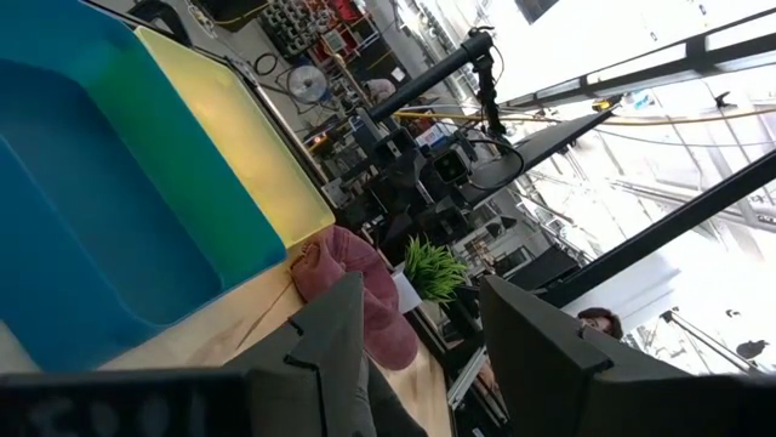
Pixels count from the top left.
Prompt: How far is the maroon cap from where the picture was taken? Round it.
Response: 20 inches

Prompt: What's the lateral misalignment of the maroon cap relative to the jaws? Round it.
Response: Left by 4 inches

